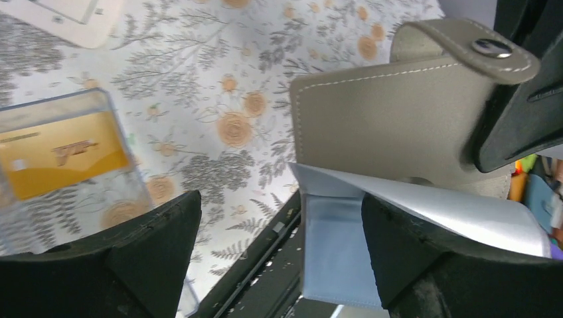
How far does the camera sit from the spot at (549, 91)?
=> Estimated at 4.7 in.
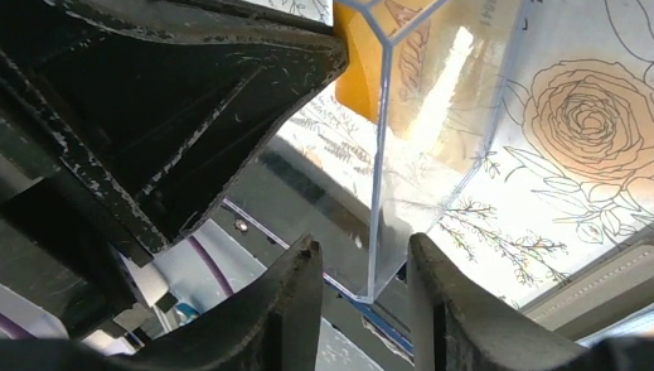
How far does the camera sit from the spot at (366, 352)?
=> Estimated at 14.4 in.
